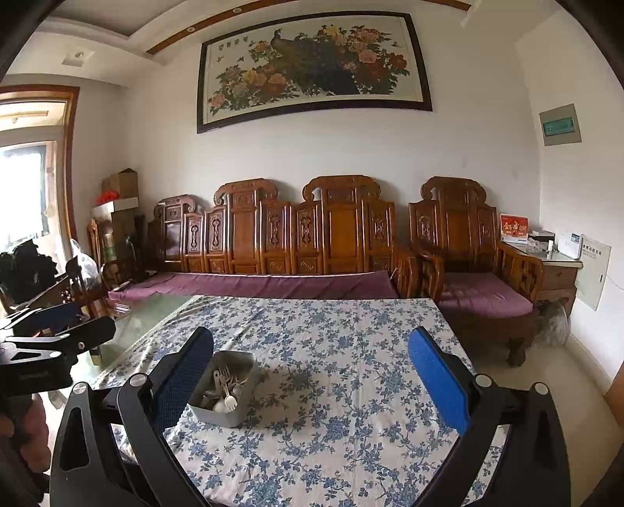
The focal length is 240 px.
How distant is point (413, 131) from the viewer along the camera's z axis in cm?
137.3

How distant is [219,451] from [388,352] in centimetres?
50.2

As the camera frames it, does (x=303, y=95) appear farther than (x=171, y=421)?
Yes

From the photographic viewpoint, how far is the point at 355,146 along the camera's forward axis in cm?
148.3

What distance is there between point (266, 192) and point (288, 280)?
646 mm

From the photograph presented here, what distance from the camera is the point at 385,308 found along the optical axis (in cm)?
86.5

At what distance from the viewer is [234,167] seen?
1667 millimetres

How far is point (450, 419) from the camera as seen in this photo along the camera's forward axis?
6.3cm

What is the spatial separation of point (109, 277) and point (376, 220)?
2.09 metres

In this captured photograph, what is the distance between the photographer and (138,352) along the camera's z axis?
24.15 inches

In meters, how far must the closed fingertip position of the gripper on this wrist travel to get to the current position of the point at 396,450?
0.40

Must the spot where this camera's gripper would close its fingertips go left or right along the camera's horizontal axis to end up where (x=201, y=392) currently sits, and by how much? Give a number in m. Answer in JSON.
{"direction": "left", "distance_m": 0.258}

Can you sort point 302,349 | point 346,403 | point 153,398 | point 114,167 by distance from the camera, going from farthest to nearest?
point 114,167 > point 302,349 > point 346,403 > point 153,398

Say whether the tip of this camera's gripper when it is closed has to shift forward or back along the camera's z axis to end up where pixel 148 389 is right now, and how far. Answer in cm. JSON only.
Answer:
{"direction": "back", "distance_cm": 6.7}

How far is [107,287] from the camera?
4.623 ft

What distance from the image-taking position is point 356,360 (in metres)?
0.60

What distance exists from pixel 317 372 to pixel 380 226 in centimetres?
116.6

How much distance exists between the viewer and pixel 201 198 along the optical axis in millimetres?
1779

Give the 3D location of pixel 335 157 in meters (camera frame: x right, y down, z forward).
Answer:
(0.168, -0.723, 1.532)

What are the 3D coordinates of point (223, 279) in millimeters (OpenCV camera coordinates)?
(-608, 110, 1596)

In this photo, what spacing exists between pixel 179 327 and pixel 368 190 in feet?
4.41

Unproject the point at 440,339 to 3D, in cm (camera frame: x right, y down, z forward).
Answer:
(40.2, 23.5, 63.8)

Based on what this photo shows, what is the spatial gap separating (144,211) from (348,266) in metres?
1.98

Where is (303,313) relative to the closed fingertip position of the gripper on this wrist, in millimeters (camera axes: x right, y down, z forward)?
(-27, 149, 744)

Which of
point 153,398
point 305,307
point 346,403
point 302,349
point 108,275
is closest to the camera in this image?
point 153,398

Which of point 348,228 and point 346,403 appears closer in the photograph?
point 346,403
